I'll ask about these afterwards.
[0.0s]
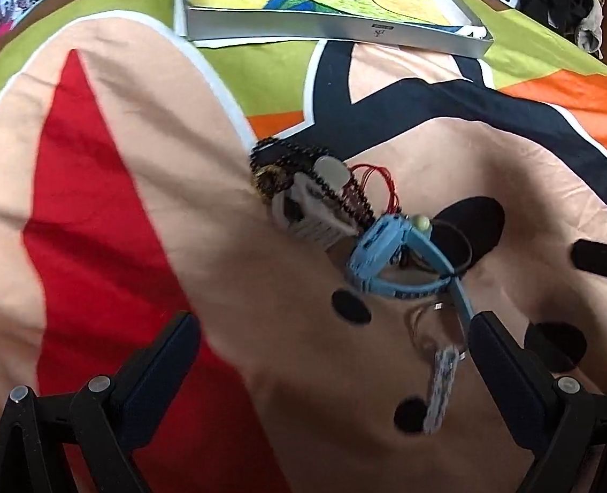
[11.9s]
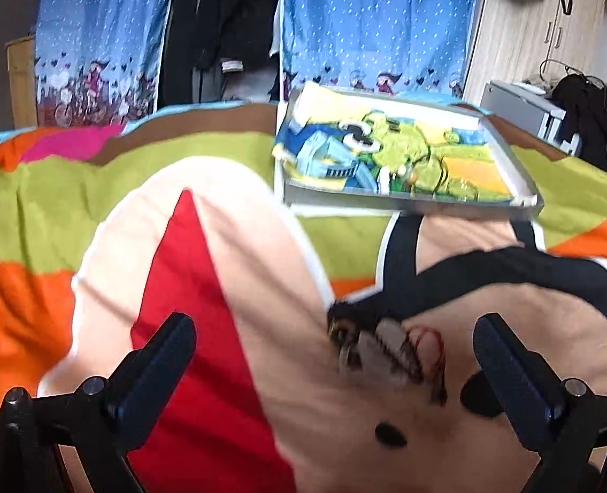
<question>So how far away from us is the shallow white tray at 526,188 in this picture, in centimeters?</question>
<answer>38.9 cm.</answer>
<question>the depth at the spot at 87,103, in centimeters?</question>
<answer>94.9 cm.</answer>
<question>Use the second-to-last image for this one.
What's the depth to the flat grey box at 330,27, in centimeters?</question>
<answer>25.0 cm.</answer>
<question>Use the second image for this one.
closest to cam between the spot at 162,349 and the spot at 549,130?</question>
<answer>The spot at 162,349.</answer>
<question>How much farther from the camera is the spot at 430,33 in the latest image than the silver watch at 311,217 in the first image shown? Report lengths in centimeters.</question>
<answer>62.3 cm.</answer>
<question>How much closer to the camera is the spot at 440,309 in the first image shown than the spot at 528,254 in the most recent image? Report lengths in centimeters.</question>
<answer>13.6 cm.</answer>
